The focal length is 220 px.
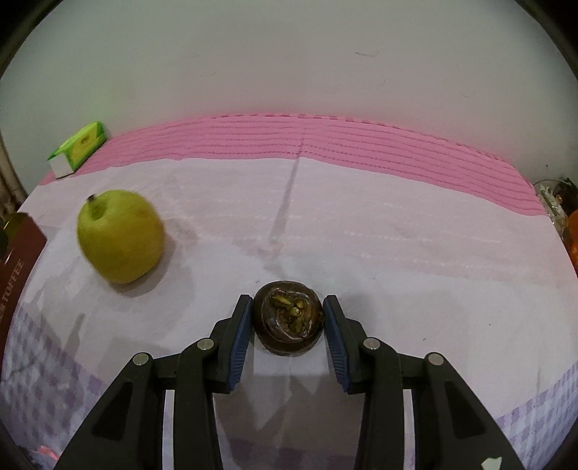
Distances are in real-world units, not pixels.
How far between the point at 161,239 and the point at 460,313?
206 millimetres

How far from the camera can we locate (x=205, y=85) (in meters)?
0.28

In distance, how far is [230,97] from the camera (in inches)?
11.77

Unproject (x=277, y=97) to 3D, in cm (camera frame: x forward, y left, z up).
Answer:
(29.5, 1.6, 23.4)

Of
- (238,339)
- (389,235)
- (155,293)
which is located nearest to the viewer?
(238,339)

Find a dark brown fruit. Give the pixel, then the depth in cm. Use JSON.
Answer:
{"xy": [287, 323], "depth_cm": 9.4}

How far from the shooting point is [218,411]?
0.278 ft

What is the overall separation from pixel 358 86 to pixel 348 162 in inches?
6.27

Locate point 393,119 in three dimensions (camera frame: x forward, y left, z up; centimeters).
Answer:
(29.2, -17.3, 20.5)

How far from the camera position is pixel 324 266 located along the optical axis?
139 mm

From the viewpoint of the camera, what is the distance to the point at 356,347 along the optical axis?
7.1cm

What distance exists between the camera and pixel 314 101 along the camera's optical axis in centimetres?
29.5

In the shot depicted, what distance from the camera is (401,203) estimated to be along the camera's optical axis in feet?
0.61

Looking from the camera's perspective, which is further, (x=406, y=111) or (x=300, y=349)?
(x=406, y=111)

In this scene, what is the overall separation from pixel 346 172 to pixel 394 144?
11.9 cm

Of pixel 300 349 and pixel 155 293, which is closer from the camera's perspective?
pixel 300 349

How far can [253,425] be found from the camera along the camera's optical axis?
3.19 inches

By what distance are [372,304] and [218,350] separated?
9.3 centimetres
